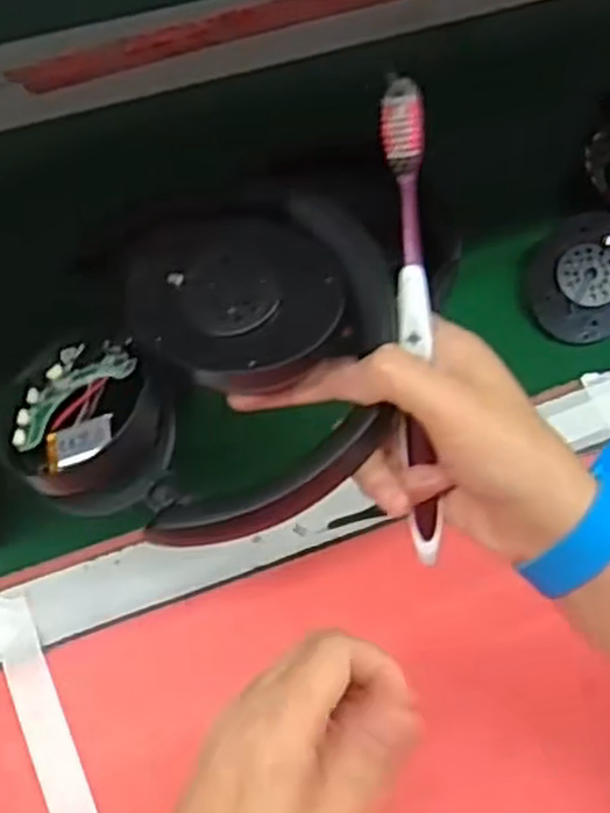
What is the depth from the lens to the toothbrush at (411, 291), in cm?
34.5
